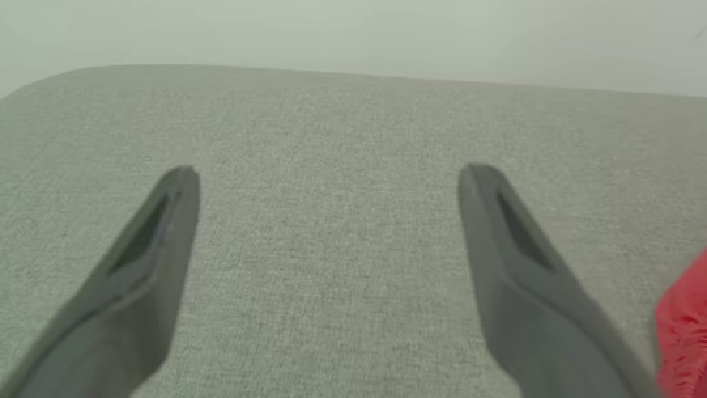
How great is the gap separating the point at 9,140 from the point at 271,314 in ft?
0.806

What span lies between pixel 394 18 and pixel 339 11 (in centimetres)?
5.5

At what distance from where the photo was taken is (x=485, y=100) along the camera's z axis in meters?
0.438

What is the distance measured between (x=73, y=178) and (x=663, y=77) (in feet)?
1.799

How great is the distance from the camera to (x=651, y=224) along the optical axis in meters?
0.312

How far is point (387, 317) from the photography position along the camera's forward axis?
26.1 cm

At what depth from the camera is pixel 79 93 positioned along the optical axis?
457 millimetres

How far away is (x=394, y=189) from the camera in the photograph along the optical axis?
1.096 feet

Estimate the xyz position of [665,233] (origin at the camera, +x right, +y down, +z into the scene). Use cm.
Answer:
(14.8, 1.6, 30.7)

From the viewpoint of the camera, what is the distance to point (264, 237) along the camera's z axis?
300 millimetres

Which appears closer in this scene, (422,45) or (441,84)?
(441,84)

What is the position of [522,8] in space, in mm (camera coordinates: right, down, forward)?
(161, -182, 603)

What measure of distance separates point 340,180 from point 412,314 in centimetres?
10.2

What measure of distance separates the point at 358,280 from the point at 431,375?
0.181 ft

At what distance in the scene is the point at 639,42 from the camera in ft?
2.008

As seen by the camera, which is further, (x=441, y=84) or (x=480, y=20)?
(x=480, y=20)

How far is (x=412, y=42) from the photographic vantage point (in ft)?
2.061

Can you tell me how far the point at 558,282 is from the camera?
0.087 metres

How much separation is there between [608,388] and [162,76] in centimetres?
46.1

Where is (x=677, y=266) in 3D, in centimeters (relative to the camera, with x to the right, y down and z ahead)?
(14.4, 3.0, 28.9)
